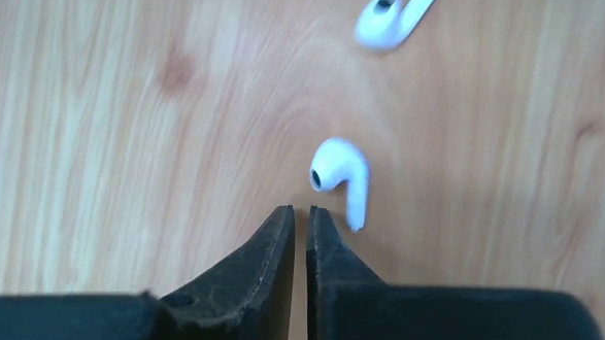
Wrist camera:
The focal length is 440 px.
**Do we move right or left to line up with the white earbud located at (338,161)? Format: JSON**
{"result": "right"}

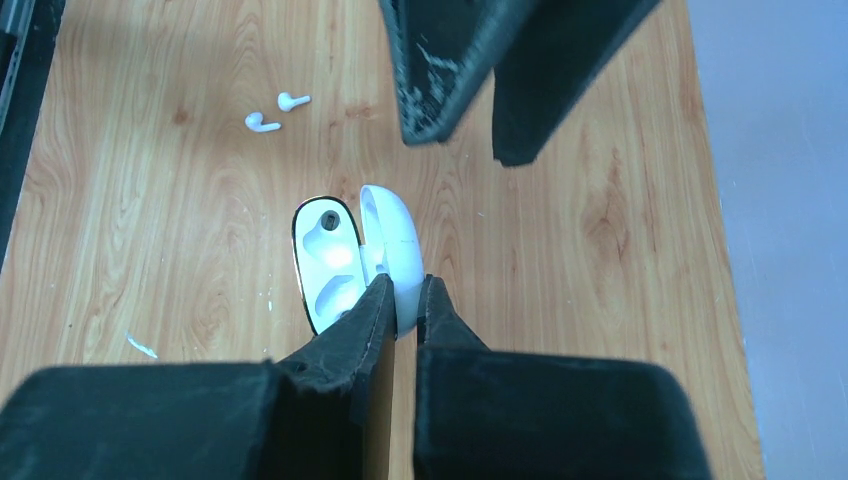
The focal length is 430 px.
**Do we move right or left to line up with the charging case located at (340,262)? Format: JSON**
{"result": "left"}

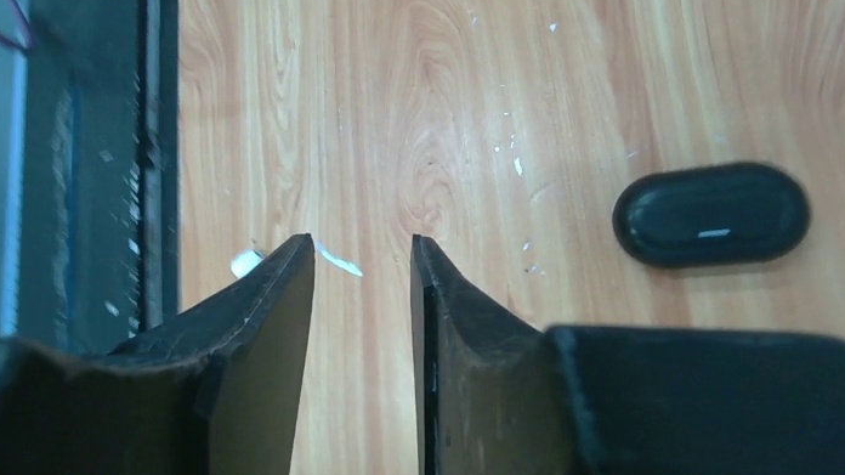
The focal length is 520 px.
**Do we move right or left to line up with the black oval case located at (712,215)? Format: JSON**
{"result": "right"}

